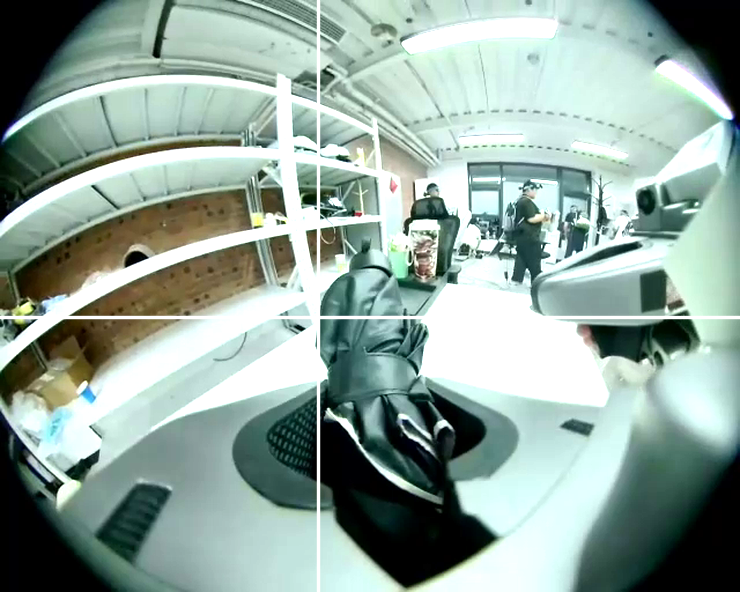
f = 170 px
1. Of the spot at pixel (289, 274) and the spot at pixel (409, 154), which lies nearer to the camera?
The spot at pixel (289, 274) is closest.
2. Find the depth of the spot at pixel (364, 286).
Somewhere near 0.12 meters.
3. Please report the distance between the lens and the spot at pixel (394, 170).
Looks like 2.92 meters.
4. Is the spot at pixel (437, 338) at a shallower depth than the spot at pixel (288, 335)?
yep
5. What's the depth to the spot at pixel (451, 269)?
Looks like 1.19 meters.
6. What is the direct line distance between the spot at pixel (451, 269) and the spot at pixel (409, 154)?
Estimated: 3.74 meters.
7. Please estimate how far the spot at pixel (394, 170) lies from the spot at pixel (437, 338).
approx 3.58 meters
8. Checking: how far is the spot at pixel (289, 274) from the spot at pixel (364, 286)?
It's about 1.64 meters.
